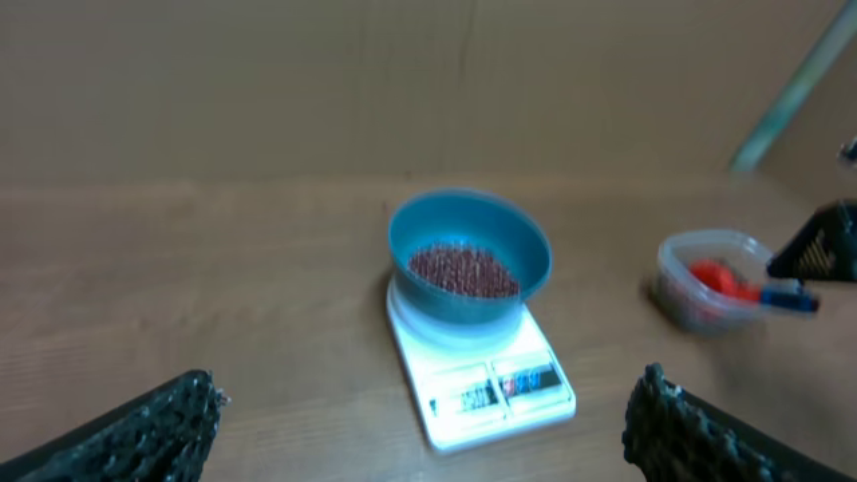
Is the white scale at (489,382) less than 20 cm away from the gripper tips or not?
Nope
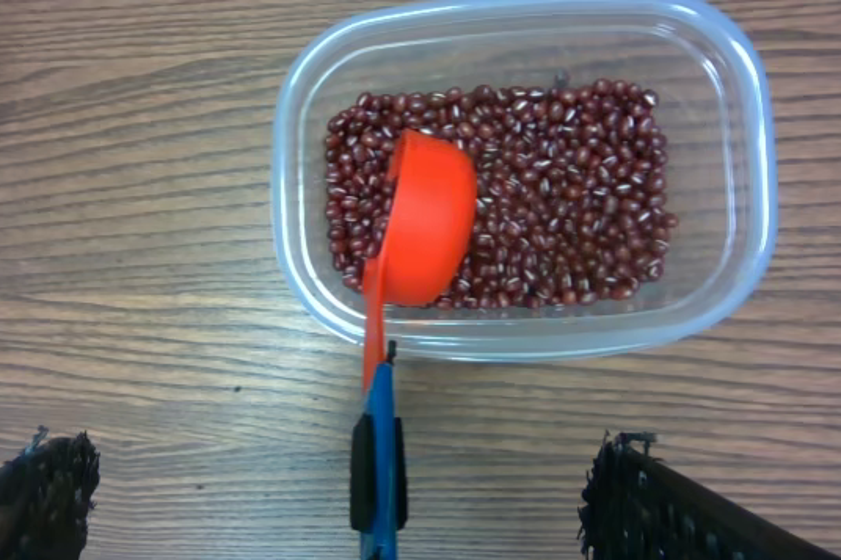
Is the red-orange scoop less than 10 cm away from the gripper tips or not?
Yep
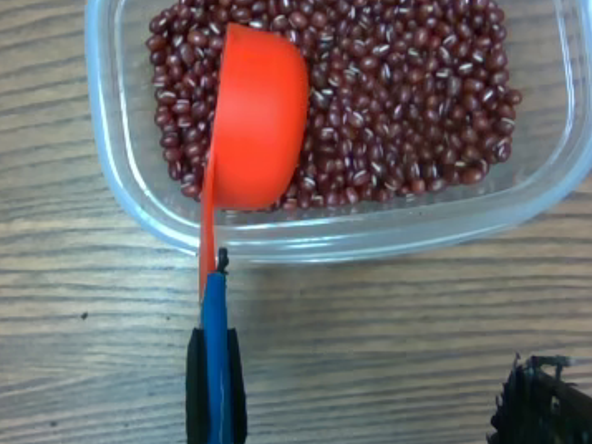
Is the red-orange scoop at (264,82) less than 20 cm away from the gripper tips or not?
Yep
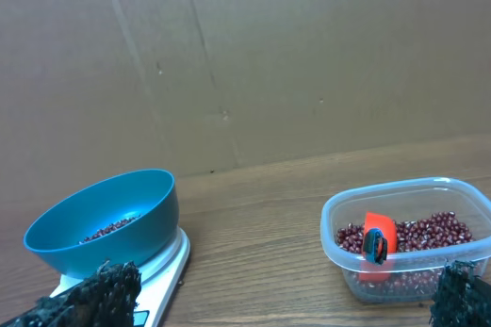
Is the blue bowl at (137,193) less than 20 cm away from the gripper tips or not?
Nope
